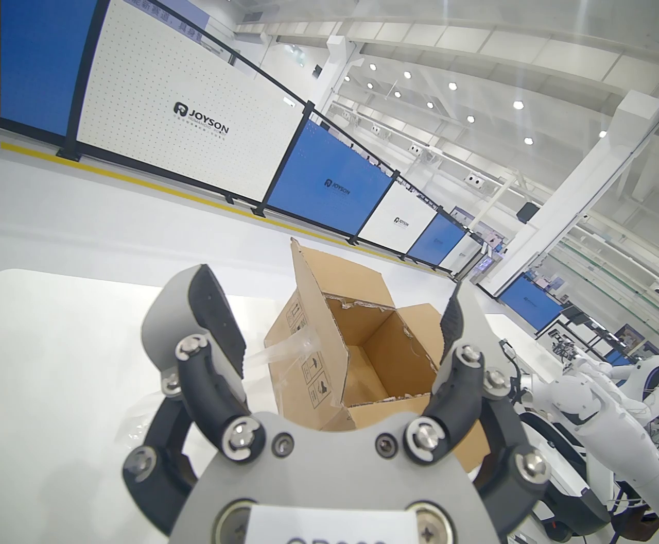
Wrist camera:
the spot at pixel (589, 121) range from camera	5.85 meters
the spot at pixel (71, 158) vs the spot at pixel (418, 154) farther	The spot at pixel (418, 154)
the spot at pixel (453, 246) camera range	5.09 meters
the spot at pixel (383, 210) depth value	3.49 meters
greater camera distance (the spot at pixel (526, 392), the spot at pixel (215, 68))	The spot at pixel (215, 68)
